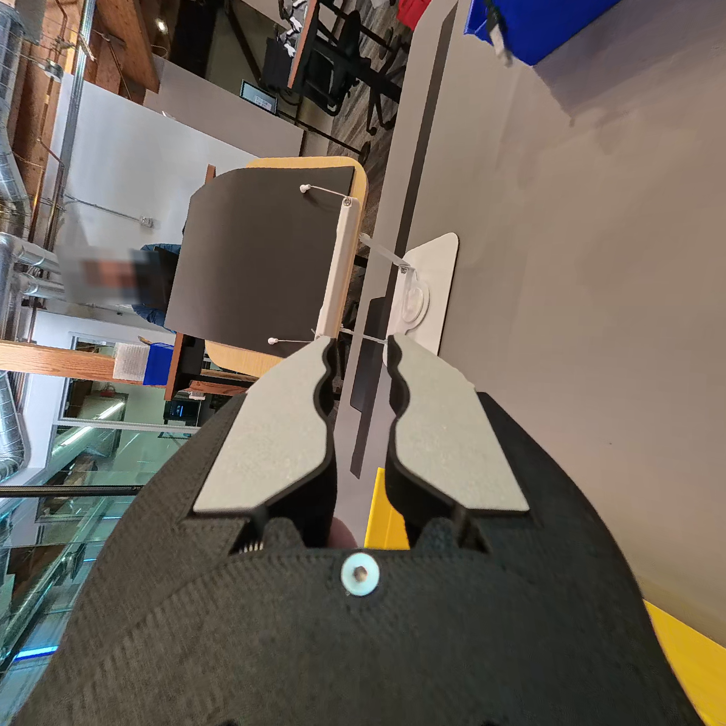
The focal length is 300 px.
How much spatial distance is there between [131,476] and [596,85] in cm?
643.0

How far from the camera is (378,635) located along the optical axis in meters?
0.043

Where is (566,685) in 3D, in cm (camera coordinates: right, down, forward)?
(2.6, 4.1, 3.9)

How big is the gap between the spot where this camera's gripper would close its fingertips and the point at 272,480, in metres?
0.086

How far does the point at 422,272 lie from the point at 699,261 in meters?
0.352

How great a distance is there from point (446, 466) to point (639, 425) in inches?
10.00

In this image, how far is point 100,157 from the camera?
11.889ft

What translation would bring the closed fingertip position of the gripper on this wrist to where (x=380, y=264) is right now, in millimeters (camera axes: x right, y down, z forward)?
(41, -216, 560)

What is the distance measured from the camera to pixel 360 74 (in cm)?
215.4

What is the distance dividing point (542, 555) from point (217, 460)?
70 mm

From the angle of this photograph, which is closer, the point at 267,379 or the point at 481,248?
the point at 267,379

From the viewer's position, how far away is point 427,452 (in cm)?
7.4

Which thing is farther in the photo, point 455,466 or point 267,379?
point 267,379

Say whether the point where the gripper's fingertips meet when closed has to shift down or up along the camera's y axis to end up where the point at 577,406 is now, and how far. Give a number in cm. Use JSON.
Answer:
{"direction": "down", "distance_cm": 5.0}

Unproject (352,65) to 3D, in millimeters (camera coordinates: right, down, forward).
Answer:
(-74, -2048, 2101)

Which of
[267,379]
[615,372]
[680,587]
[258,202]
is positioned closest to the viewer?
[267,379]

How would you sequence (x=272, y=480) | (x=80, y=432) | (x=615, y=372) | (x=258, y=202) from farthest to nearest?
1. (x=80, y=432)
2. (x=258, y=202)
3. (x=615, y=372)
4. (x=272, y=480)

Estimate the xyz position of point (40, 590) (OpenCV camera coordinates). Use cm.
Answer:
(-445.9, 314.3, 420.9)

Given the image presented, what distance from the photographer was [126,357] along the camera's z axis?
57.95 inches

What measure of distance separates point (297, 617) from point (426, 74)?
2.992 feet

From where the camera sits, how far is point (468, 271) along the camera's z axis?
43.5 cm

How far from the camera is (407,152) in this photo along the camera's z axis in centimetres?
67.3

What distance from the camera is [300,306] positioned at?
1.466 ft

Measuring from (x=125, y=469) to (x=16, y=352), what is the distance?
12.117 feet

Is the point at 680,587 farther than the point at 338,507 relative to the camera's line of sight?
No

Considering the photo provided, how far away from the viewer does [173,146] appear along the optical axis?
12.802ft

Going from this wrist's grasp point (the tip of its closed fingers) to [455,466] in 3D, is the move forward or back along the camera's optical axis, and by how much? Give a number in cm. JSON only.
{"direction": "back", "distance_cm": 7.2}
